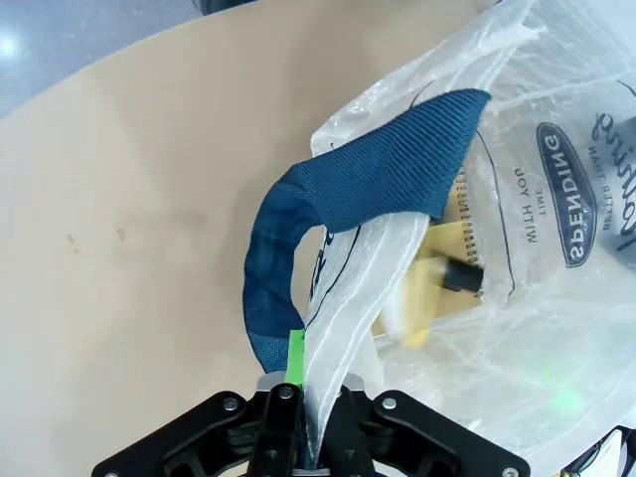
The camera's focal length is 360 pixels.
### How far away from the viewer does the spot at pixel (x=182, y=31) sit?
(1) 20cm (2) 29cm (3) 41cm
2

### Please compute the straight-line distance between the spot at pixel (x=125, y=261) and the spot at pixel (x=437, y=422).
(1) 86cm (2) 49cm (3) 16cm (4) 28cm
4

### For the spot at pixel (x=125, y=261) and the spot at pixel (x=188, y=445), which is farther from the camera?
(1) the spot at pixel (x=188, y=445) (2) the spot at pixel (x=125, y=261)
2

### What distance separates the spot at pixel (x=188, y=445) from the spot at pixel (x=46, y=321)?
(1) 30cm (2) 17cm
1

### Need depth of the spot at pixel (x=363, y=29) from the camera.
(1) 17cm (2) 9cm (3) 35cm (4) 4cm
3

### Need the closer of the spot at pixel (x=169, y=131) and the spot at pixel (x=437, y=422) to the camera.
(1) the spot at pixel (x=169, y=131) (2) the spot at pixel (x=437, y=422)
2

